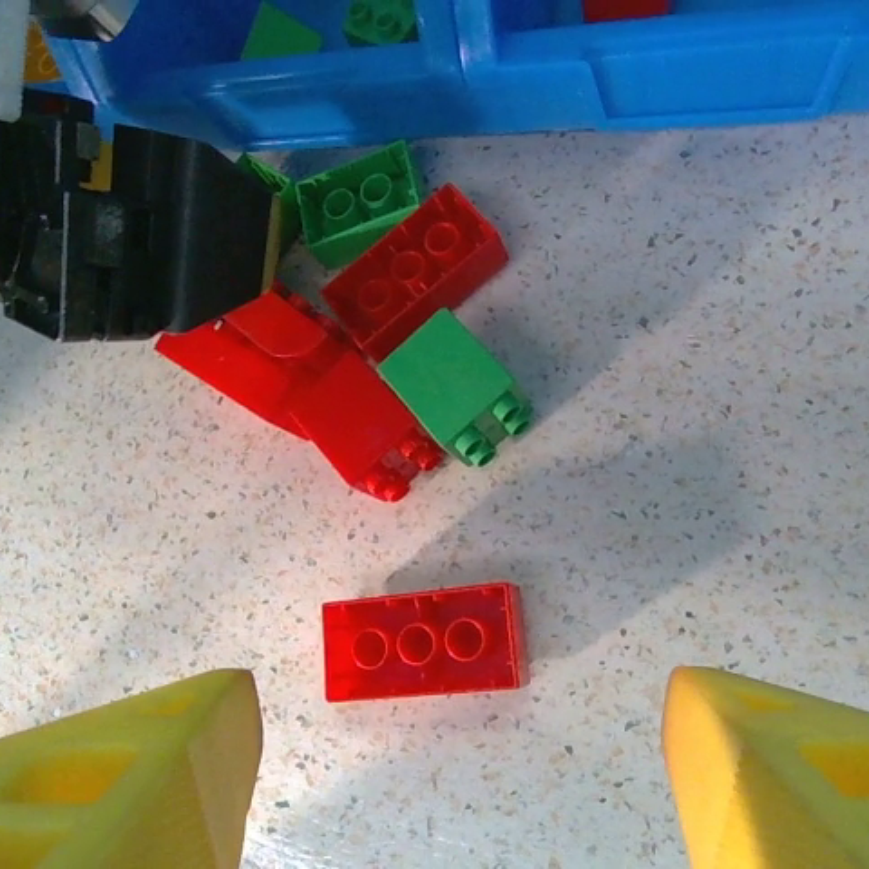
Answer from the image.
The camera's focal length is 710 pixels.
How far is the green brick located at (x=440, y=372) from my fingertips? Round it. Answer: 6 inches away.
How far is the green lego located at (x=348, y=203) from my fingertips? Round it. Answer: 9 inches away.
